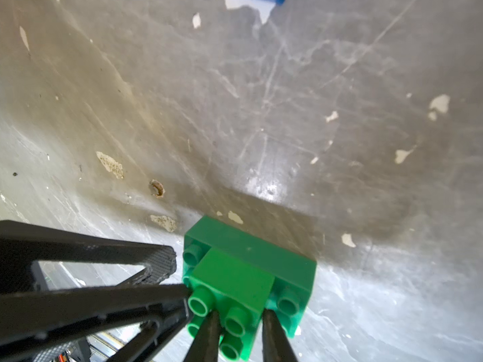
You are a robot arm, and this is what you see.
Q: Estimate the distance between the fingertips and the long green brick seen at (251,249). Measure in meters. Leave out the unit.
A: 0.029
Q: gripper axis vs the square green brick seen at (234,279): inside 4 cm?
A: yes
